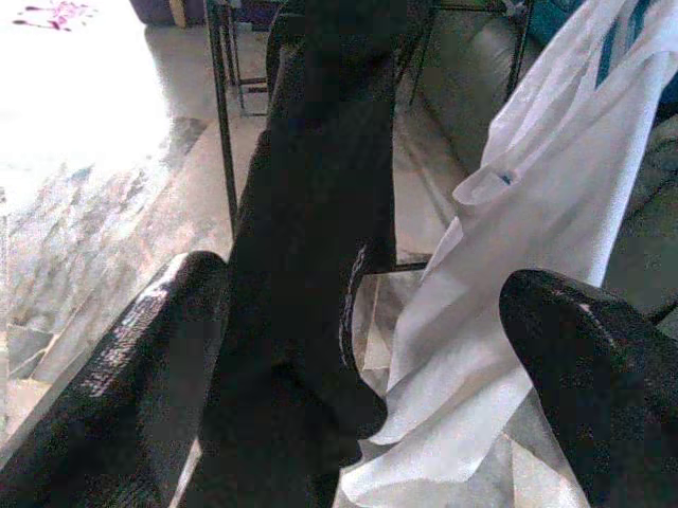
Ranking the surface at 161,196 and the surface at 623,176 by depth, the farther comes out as the surface at 161,196.
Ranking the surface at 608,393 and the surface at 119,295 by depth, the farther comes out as the surface at 119,295.
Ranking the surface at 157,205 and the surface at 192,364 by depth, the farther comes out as the surface at 157,205.
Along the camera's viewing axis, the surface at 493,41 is 0.92 m out.
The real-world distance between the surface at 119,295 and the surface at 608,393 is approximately 0.96 m.
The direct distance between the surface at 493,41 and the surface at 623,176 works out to 0.82 m.
